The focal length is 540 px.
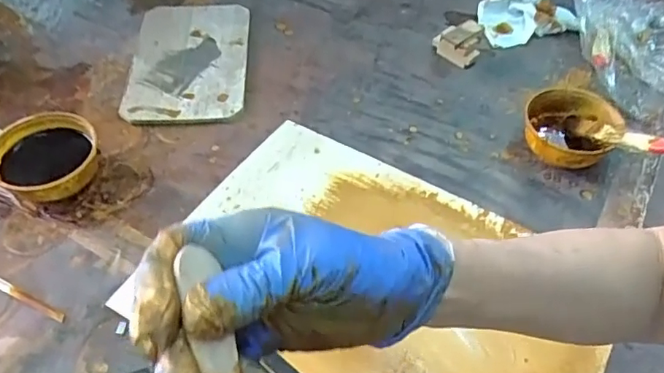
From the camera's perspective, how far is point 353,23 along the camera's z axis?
0.814m

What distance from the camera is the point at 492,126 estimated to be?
68.5 cm

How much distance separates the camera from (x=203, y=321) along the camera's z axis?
0.626ft

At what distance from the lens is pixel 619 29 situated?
74.1cm

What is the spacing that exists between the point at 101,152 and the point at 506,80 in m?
0.542

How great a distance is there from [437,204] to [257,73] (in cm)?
31.8

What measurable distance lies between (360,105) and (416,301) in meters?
0.503

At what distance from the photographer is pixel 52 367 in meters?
0.501

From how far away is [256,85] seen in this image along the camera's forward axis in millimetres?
738

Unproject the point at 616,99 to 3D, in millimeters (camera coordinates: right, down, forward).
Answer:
(376, -114, 700)

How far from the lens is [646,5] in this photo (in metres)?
0.784

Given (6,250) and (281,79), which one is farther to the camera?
(281,79)

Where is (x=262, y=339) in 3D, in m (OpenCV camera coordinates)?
(-0.030, 0.067, 0.232)

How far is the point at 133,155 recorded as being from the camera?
0.670m

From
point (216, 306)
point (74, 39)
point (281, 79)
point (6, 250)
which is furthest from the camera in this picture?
point (74, 39)

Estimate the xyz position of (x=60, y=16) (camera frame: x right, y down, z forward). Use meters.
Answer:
(-0.409, -0.255, 0.838)

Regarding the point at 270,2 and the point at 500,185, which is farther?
the point at 270,2

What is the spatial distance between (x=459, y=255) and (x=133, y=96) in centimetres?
57.9

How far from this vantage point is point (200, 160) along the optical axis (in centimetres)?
65.9

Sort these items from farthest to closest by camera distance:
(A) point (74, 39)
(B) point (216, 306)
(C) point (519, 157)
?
1. (A) point (74, 39)
2. (C) point (519, 157)
3. (B) point (216, 306)

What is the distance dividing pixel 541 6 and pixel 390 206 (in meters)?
0.403

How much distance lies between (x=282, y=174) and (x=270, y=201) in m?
0.044

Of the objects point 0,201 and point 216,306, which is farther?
point 0,201
